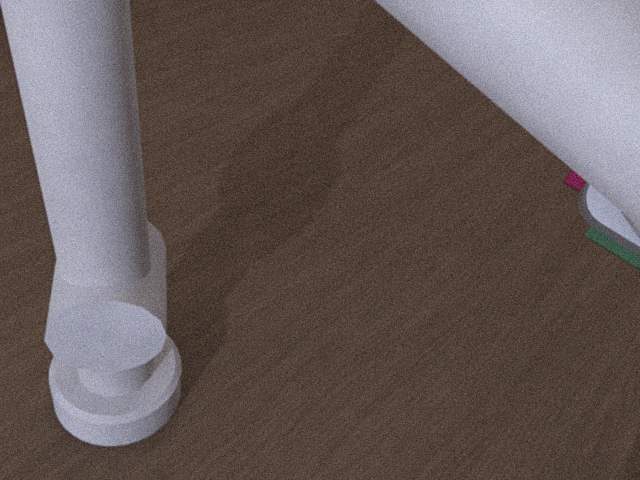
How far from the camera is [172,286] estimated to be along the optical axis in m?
0.567

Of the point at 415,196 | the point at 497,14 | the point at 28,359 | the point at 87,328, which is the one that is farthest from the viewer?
the point at 415,196

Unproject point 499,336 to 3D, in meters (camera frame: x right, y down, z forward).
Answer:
(0.153, 0.082, 0.583)

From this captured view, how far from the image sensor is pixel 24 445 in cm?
45.0

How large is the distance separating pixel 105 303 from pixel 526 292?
0.400m

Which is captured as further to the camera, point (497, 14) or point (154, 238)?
point (154, 238)

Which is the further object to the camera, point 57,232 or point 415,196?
point 415,196

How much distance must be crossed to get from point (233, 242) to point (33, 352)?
0.192 m

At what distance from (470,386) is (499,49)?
397 mm

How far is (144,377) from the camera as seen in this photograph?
0.453m

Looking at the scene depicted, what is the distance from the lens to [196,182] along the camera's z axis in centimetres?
66.6

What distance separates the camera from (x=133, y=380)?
444 mm

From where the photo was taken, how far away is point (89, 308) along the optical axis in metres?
0.368

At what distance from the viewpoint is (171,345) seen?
48.3cm

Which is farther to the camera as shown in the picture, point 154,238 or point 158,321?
point 154,238

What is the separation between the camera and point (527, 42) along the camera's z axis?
0.602 ft

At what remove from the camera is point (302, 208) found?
66.2cm

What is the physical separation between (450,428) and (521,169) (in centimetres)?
36.2

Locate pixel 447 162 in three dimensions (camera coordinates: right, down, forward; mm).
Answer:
(141, -86, 755)

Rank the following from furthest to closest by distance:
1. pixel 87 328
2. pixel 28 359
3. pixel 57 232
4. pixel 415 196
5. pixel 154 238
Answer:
pixel 415 196, pixel 28 359, pixel 154 238, pixel 87 328, pixel 57 232

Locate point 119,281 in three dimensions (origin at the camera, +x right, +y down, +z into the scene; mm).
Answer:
(-110, 23, 375)

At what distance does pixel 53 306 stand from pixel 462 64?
272 mm

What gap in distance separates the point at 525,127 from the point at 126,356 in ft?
0.926
